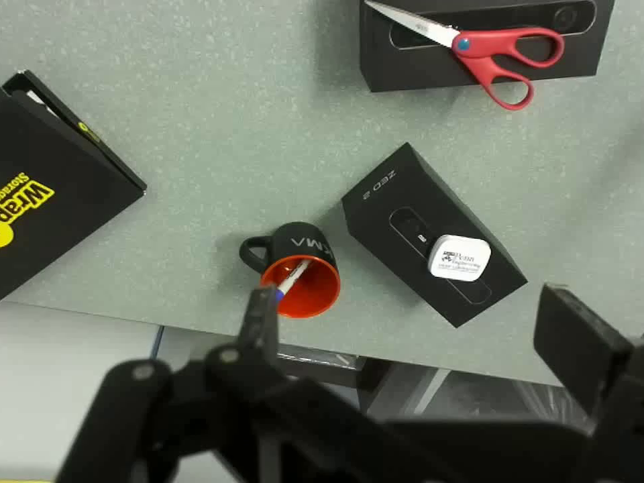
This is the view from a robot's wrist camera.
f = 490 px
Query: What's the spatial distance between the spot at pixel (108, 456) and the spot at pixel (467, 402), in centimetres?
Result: 112.4 cm.
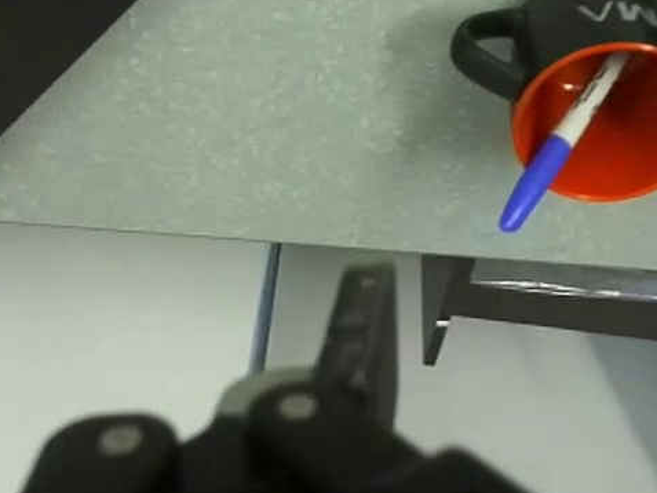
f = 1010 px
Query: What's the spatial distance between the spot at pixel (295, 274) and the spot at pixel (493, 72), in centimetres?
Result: 62.6 cm.
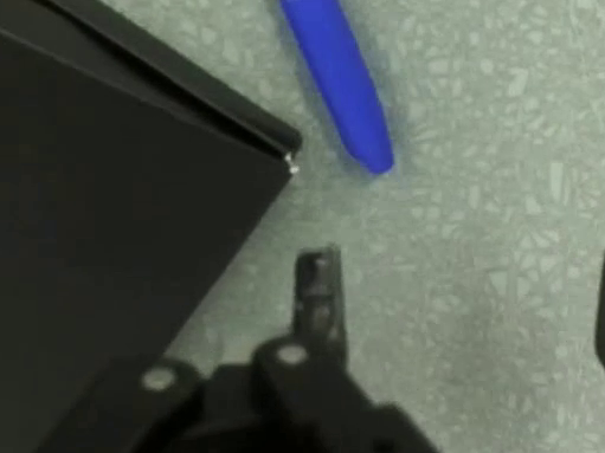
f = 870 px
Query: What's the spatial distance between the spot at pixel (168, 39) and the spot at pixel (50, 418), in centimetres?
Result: 12.4 cm.
